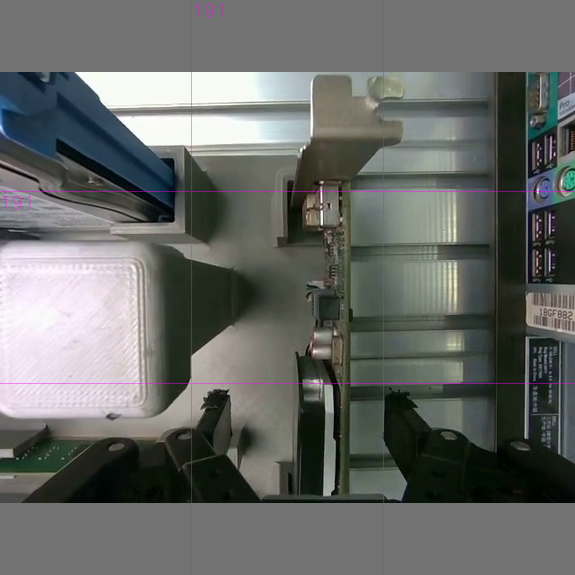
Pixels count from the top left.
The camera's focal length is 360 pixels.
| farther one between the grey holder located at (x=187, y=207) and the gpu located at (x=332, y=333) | The grey holder |
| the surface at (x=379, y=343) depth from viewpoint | 20 cm |
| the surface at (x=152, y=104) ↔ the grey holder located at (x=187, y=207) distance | 8 cm |
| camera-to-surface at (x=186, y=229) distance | 16 cm |
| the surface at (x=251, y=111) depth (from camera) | 20 cm |
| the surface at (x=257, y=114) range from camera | 20 cm |
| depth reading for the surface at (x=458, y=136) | 19 cm |
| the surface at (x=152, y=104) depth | 20 cm |
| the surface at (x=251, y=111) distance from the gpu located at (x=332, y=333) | 14 cm |
